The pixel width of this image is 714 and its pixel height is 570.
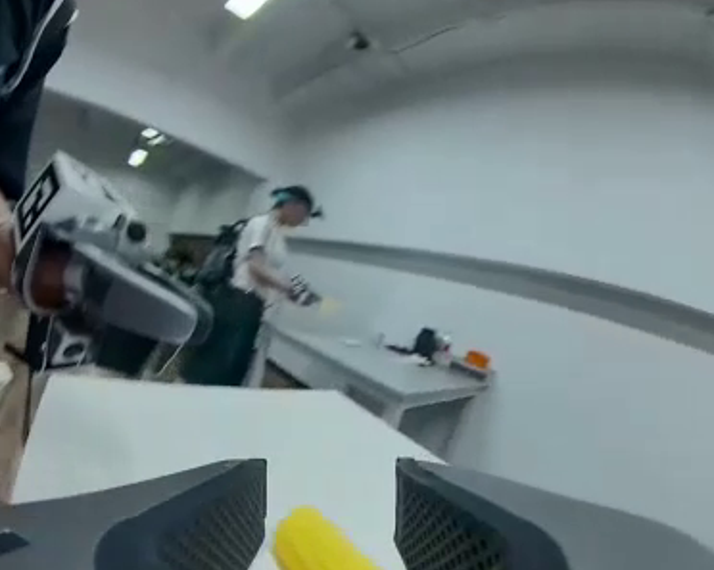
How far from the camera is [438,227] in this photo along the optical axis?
2129mm

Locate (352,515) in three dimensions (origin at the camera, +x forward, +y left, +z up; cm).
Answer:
(30.4, 0.0, -29.2)

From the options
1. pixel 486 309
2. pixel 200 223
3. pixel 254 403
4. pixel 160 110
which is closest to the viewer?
pixel 254 403

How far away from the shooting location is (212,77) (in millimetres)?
2642

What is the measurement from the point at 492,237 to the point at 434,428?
1.352m

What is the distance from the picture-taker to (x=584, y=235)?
4.888ft

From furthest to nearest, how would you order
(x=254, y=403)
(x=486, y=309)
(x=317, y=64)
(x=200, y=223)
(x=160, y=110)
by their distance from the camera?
(x=200, y=223) > (x=317, y=64) > (x=160, y=110) > (x=486, y=309) > (x=254, y=403)

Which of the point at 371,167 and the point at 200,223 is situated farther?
the point at 200,223

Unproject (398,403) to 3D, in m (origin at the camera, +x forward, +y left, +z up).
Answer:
(0.998, -0.156, -0.428)

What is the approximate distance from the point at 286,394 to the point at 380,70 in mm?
3046

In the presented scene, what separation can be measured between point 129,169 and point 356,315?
4.539 meters

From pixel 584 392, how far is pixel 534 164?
1431mm

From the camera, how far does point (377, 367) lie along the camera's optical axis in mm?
1277

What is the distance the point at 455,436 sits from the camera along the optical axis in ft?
5.721

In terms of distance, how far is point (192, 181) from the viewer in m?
4.369

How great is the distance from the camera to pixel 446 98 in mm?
2256

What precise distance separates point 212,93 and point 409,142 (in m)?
2.213

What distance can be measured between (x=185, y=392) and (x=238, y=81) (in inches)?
145.27

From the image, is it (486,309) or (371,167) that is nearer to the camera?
(486,309)

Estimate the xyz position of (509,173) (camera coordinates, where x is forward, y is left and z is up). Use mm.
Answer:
(1842, -1036, 762)

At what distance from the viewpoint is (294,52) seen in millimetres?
2631

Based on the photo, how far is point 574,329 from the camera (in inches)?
59.02

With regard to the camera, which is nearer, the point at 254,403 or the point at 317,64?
the point at 254,403
